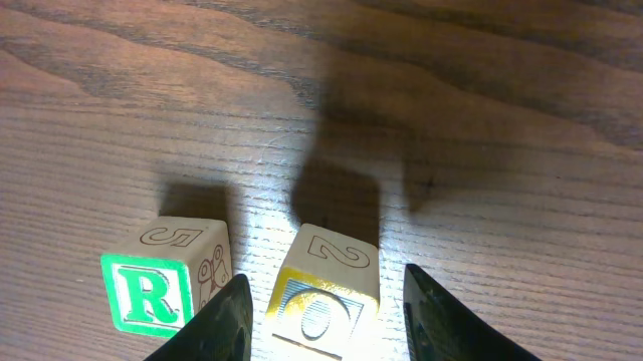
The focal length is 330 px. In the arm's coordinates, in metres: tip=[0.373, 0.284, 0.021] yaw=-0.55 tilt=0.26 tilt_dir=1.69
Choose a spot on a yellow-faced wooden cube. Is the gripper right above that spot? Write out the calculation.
Yellow-faced wooden cube: pixel (325, 300)
Going straight down, the gripper lands at: (317, 298)
Gap right in the image: about 0.002 m
Gap up in the image: about 0.000 m
Image right, in the arm's axes = (cos(yaw), sin(yaw)) = (cos(-0.55), sin(-0.55)) = (0.853, -0.523)
Image up, in the arm's axes = (-sin(yaw), cos(yaw)) = (0.523, 0.853)
Move = gap right * image right + gap up * image up = 0.002 * (0.853, -0.523) + 0.000 * (0.523, 0.853) = (0.002, -0.001) m
New position = tip + move = (0.373, 0.284) + (0.002, -0.001) = (0.375, 0.283) m
Distance to move = sqrt(0.002^2 + (-0.001)^2) = 0.002 m
Lined up (within 0.02 m)? 0.002 < 0.02, so yes
